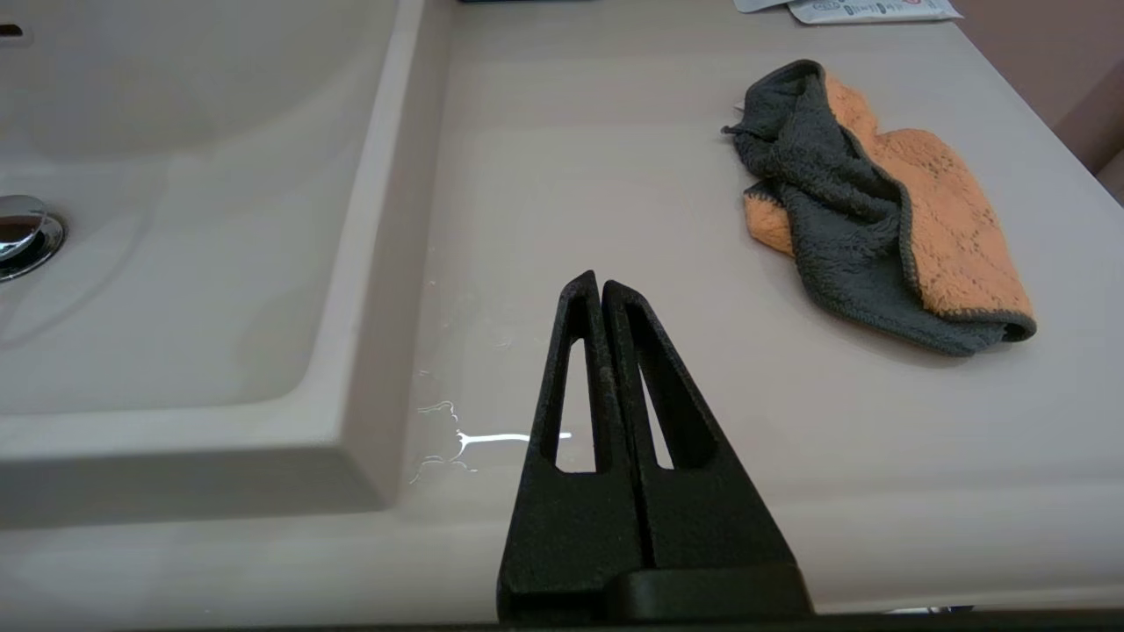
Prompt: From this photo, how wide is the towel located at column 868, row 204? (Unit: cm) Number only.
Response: 17.5

